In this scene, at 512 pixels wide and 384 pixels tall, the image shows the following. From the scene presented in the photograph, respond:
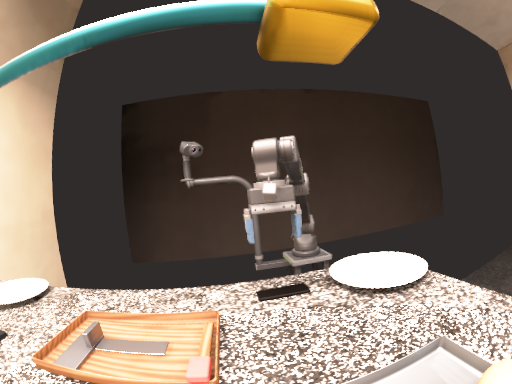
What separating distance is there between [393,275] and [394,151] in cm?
590.2

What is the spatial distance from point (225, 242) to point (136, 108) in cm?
350.4

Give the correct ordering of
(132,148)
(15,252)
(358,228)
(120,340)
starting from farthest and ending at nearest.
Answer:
(358,228), (132,148), (15,252), (120,340)

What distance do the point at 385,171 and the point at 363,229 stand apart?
154.7 cm

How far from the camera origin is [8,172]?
874 mm

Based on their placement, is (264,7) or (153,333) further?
(153,333)

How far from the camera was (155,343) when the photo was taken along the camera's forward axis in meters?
0.305

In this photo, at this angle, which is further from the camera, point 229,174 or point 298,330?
point 229,174

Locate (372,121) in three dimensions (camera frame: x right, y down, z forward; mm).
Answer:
(2901, -1755, 5198)

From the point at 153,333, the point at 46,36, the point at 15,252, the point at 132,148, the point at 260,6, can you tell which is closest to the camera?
the point at 260,6

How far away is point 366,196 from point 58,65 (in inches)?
230.63

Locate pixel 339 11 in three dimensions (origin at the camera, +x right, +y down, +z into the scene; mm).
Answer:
(92, -198, 194)

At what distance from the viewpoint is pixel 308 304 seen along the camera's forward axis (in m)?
0.432

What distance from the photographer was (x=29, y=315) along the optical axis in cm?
31.5

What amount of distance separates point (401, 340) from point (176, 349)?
0.341 metres

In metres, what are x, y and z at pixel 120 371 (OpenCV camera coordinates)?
(-0.191, 0.254, 0.225)

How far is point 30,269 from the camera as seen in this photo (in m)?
0.980

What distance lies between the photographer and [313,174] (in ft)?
16.270

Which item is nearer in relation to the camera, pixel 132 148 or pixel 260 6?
pixel 260 6

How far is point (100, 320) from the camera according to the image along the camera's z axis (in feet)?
1.200

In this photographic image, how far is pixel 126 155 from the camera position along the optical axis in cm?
446.5

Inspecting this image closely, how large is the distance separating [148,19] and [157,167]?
15.566ft

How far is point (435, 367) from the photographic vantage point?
0.167 meters
